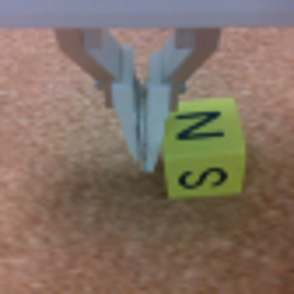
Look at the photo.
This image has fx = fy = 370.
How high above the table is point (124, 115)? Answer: ~4.9 cm
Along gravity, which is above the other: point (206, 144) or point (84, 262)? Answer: point (206, 144)
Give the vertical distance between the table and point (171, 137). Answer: ~3.3 cm
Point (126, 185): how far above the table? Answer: ~0.0 cm
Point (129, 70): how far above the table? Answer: ~6.5 cm
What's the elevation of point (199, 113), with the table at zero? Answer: ~3.4 cm
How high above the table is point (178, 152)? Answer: ~3.2 cm
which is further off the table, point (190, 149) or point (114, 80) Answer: point (114, 80)
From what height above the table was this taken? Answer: ~15.4 cm
